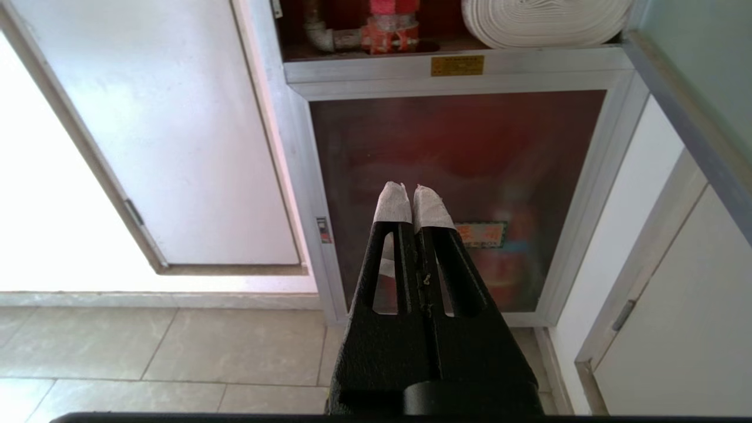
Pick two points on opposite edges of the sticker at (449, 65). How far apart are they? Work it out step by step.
Physical size ≈ 9.0 cm
Opposite edges: (431, 66), (482, 65)
Size in pixels = sqrt((482 - 431)^2 + (66 - 65)^2) = 51 px
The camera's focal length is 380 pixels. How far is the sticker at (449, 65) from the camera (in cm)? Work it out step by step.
Distance from the camera = focal length * physical size / size in pixels = 380 * 9.0 / 51 = 67.1 cm
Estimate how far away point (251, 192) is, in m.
1.152
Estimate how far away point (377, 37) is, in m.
0.697
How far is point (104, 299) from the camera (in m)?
1.463
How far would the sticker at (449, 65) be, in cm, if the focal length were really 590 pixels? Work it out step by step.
Distance from the camera = focal length * physical size / size in pixels = 590 * 9.0 / 51 = 104.1 cm
